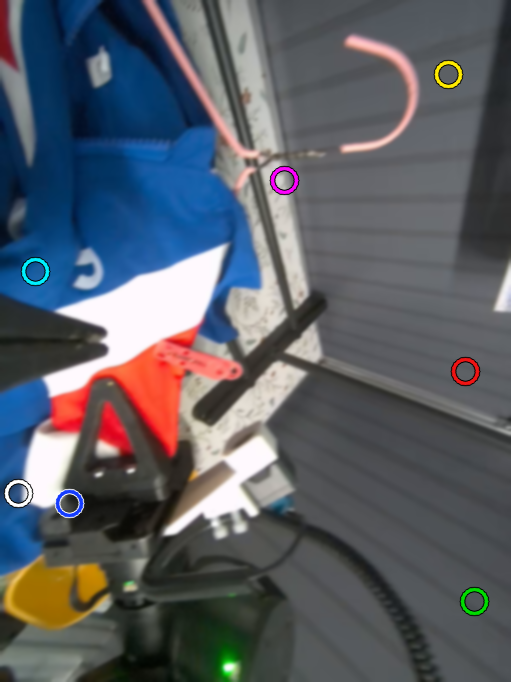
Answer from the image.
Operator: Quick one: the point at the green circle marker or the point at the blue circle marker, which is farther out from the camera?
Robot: point at the green circle marker
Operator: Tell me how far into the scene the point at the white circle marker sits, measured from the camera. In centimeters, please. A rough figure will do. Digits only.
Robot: 21
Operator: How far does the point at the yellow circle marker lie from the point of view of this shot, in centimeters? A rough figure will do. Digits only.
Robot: 34
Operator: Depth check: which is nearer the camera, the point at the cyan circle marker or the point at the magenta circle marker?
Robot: point at the cyan circle marker
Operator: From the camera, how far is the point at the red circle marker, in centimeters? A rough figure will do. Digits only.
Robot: 61
